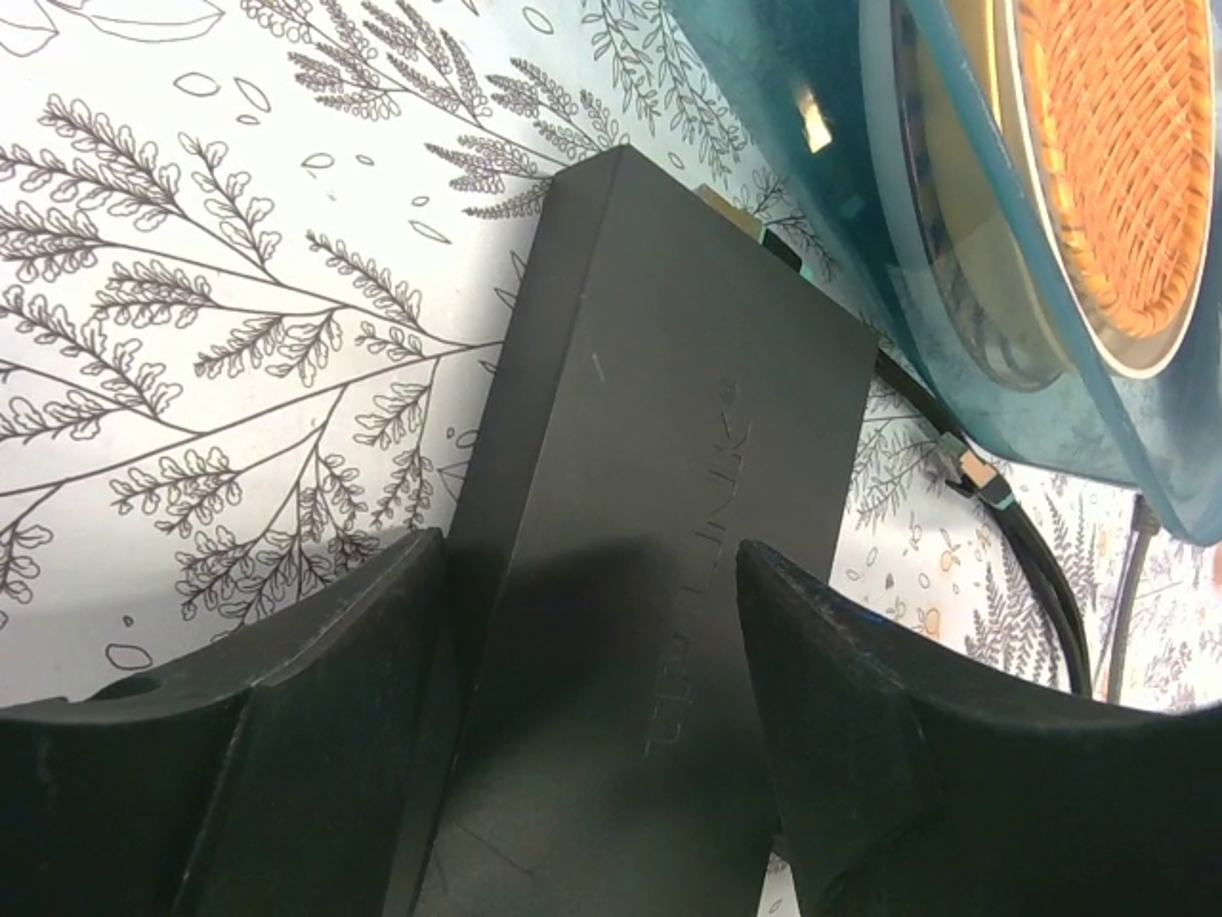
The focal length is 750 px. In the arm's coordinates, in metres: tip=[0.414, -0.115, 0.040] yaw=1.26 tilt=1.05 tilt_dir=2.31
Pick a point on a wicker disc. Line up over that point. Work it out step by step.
Wicker disc: pixel (1117, 77)
Going straight down, the gripper lands at: (589, 555)
Error right in the picture ≈ 0.216 m
Error up in the picture ≈ 0.154 m
Picture right, in the arm's axes = (cos(yaw), sin(yaw)) = (cos(1.26), sin(1.26)) = (0.306, 0.952)
Picture up, in the arm's axes = (-sin(yaw), cos(yaw)) = (-0.952, 0.306)
Move = error right × picture right + error up × picture up = 0.216 × (0.306, 0.952) + 0.154 × (-0.952, 0.306) = (-0.081, 0.253) m
New position = tip + move = (0.414, -0.115) + (-0.081, 0.253) = (0.333, 0.138) m
Length of the move = √((-0.081)² + 0.253²) = 0.266 m
Lined up before moving (within 0.02 m)? 0.266 ≥ 0.02, so no
